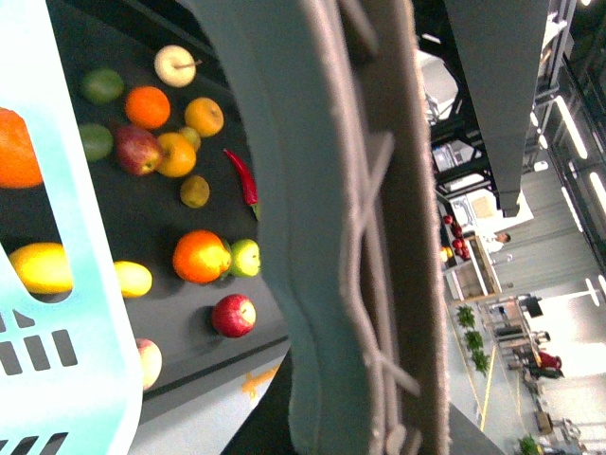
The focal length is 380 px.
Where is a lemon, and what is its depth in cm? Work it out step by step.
Pixel: (133, 279)
Edge pixels: (131, 261), (139, 296)
Apparent size = √((139 - 131)² + (296 - 261)²) = 36 px
Actual size ≈ 5.0 cm
Depth = focal length · actual size / apparent size = 380 · 5.0 / 36 = 52.8 cm
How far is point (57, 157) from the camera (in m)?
0.188
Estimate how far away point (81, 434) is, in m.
0.203
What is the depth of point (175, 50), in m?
0.727
